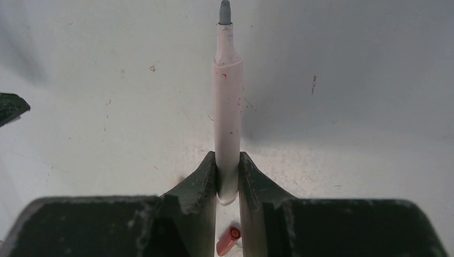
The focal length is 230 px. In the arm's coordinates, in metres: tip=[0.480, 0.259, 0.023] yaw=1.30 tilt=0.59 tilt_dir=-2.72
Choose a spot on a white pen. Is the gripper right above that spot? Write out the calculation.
White pen: at (227, 61)
Where the gripper would land: (234, 148)
Error right in the image ≈ 0.018 m (measured parallel to the ground, though from here the point appears left of the landing spot)
Error up in the image ≈ 0.066 m
Image right, in the arm's axes = (cos(yaw), sin(yaw)) = (cos(1.30), sin(1.30)) = (0.267, 0.964)
Image up, in the arm's axes = (-sin(yaw), cos(yaw)) = (-0.964, 0.267)
Move = error right × image right + error up × image up = 0.018 × (0.267, 0.964) + 0.066 × (-0.964, 0.267) = (-0.059, 0.035) m
Target = tip + move = (0.480, 0.259) + (-0.059, 0.035) = (0.421, 0.294) m
Distance to move = √((-0.059)² + 0.035²) = 0.069 m
Lined up (within 0.02 m)? 0.069 ≥ 0.02, so no
